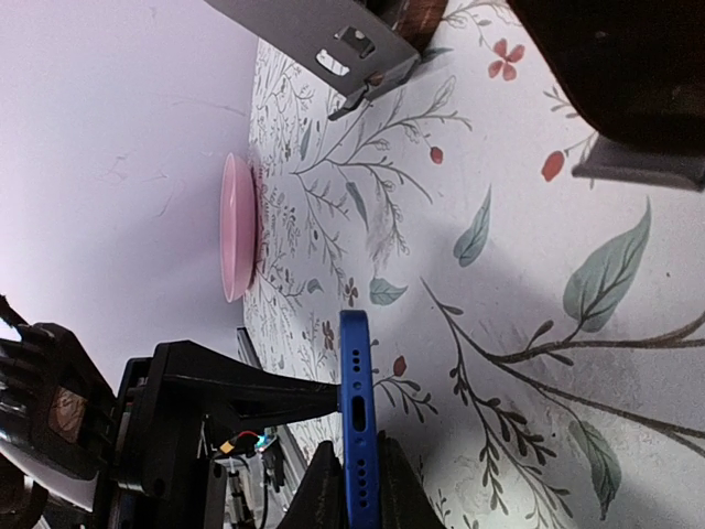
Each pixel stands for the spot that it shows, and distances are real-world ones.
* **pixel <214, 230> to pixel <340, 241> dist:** 45 cm
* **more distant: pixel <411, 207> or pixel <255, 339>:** pixel <255, 339>
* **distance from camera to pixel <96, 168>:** 48 cm
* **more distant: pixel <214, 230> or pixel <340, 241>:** pixel <214, 230>
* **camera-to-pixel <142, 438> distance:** 12 cm
